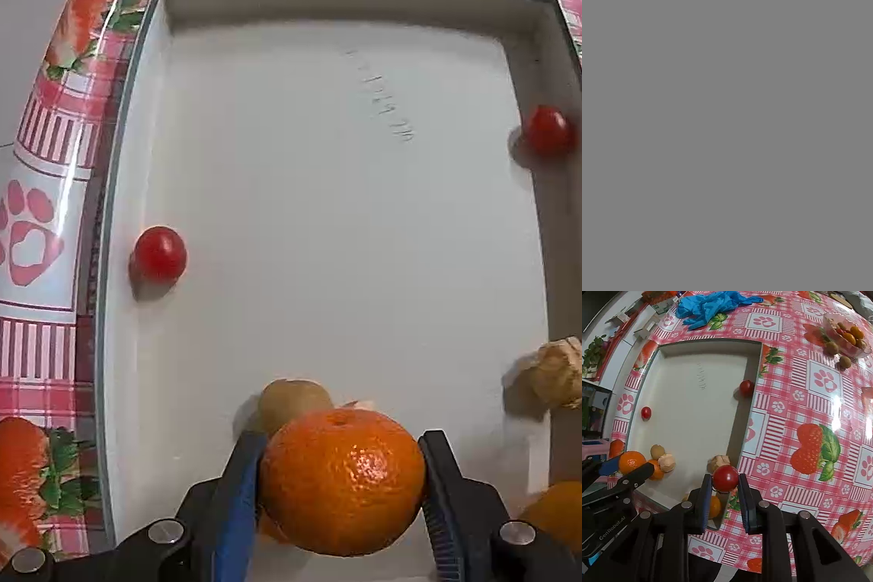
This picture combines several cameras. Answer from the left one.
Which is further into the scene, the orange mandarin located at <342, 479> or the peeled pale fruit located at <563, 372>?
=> the peeled pale fruit
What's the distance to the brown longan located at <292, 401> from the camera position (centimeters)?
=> 17.0 cm
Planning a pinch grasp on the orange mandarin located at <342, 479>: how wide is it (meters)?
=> 0.038 m
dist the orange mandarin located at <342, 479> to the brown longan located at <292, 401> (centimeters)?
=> 7.6 cm
